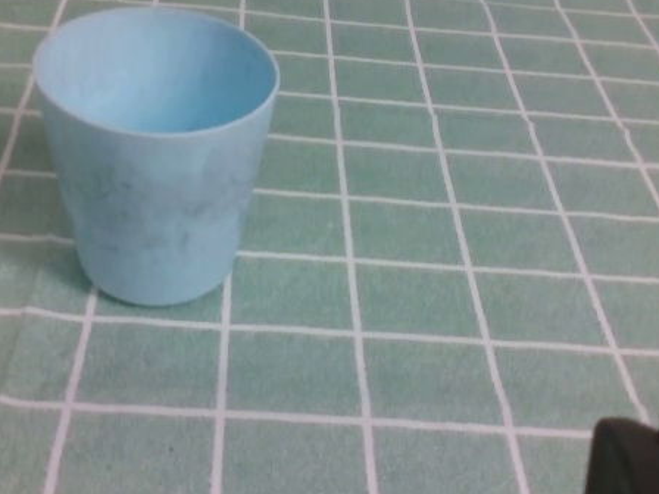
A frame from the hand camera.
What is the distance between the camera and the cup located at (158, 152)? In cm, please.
It's about 26.8 centimetres away.

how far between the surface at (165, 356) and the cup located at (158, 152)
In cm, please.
It comes to 8.3 centimetres.

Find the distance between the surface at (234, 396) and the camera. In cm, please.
Estimated at 30.7 centimetres.

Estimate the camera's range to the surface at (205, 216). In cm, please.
I'd estimate 29.7 centimetres.

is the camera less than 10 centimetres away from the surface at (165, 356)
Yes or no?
no

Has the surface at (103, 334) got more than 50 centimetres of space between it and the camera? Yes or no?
no

